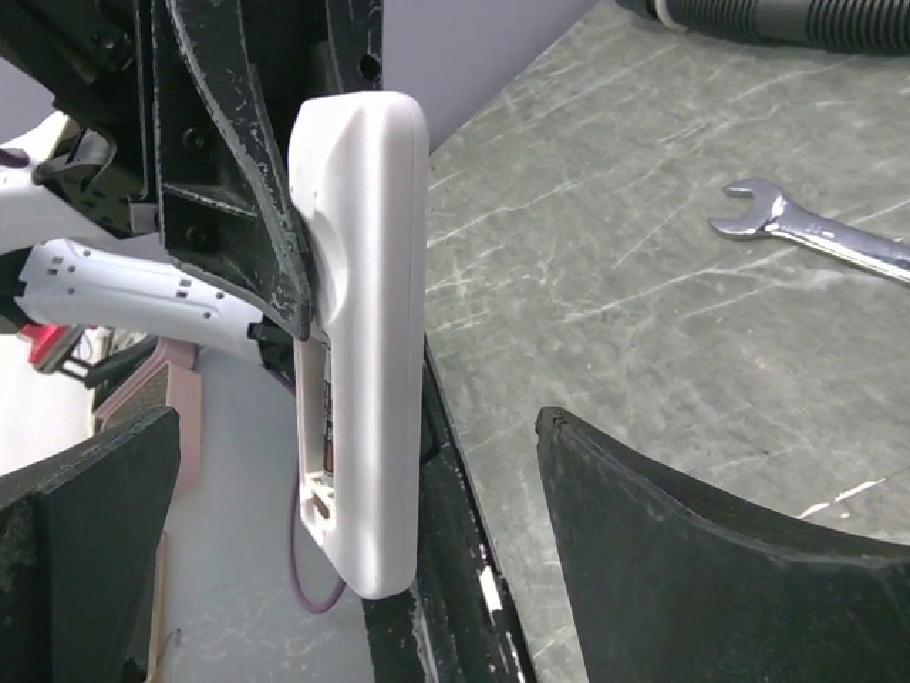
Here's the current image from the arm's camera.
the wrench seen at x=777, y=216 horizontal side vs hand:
Right.
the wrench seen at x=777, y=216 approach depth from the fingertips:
0.229 m.
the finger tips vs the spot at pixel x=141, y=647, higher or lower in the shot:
Higher.
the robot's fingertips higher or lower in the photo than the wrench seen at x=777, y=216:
Lower.
